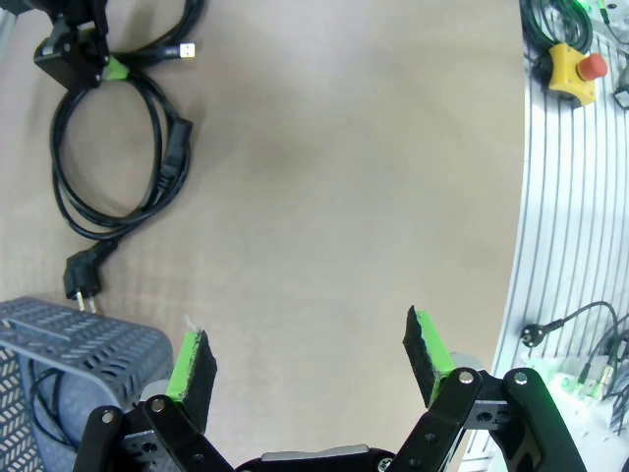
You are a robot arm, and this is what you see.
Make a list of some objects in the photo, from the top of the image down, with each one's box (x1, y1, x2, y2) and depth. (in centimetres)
1. black power cable: [50, 0, 206, 309]; 25.6 cm
2. gray plastic basket: [0, 298, 173, 472]; 21.9 cm
3. black power cable: [521, 301, 619, 348]; 42.9 cm
4. black power cable: [27, 359, 78, 452]; 29.5 cm

